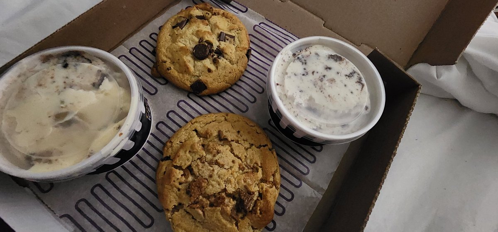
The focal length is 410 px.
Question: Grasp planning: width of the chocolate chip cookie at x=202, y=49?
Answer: About 8.4 centimeters

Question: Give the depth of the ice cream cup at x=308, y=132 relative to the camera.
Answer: About 31.0 centimeters

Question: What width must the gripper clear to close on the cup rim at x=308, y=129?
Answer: About 9.1 centimeters

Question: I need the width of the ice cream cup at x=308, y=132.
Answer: About 9.3 centimeters

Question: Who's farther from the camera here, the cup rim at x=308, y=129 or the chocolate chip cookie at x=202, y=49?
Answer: The chocolate chip cookie

